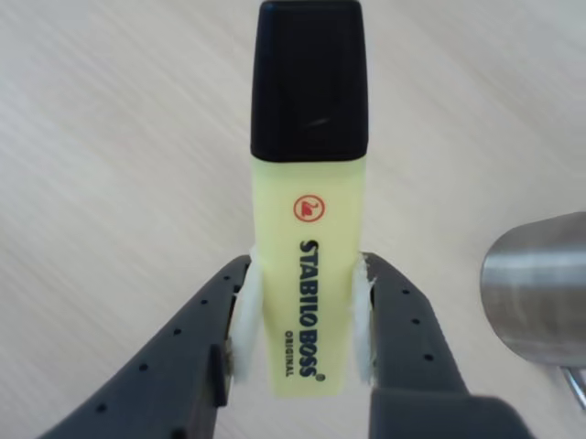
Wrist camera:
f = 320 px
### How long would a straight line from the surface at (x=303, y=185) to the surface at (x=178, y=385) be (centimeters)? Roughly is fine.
6 cm.

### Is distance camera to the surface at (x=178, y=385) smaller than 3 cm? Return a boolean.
False

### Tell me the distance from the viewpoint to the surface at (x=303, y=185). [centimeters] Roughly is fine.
9 cm.

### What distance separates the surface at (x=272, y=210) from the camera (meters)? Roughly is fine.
0.10 m.

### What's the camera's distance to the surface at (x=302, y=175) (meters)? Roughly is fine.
0.09 m.

